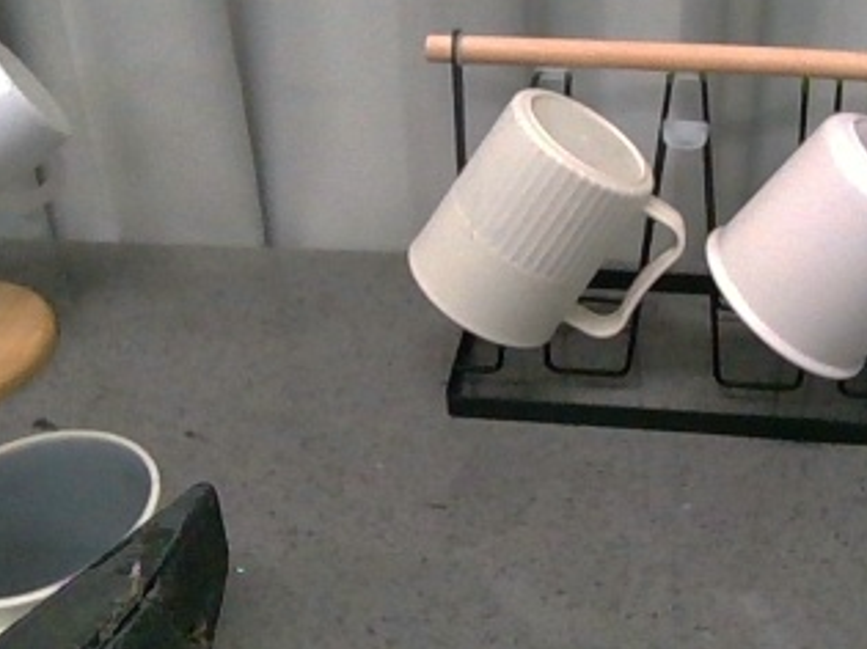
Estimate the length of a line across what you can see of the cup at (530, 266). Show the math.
Real size ≈ 11.3 cm
Opposite edges: (480, 337), (623, 138)
Size in pixels = √((623 - 480)² + (337 - 138)²) = 245 px
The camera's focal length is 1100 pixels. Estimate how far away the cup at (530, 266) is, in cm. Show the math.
Distance = focal length × real size / size in pixels = 1100 × 11.3 / 245 = 50.7 cm
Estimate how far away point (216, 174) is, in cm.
67.9
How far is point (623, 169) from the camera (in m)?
0.495
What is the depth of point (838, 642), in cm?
43.6
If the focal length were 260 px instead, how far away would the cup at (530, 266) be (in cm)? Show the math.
Distance = focal length × real size / size in pixels = 260 × 11.3 / 245 = 12.0 cm
